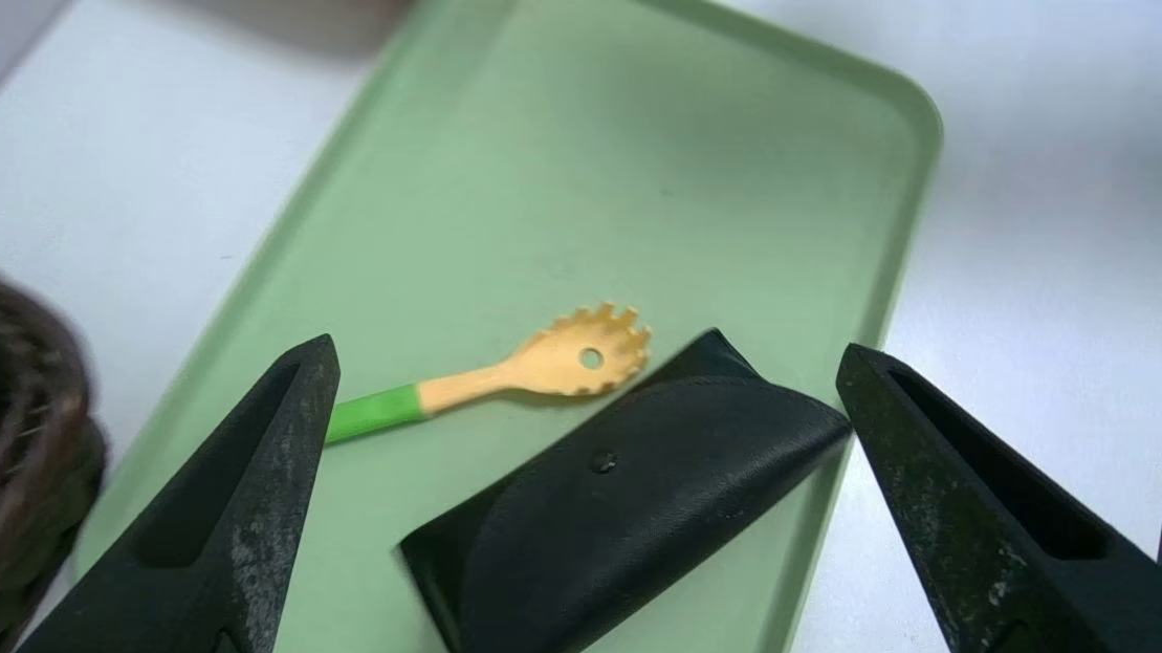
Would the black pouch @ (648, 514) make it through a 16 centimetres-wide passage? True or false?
True.
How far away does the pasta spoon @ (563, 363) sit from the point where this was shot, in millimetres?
Approximately 285 millimetres.
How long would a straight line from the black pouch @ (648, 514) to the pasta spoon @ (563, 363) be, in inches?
Approximately 3.0 inches.
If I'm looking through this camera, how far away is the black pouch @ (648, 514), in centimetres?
Approximately 24.2 centimetres.
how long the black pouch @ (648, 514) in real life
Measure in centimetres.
Approximately 16.1 centimetres.
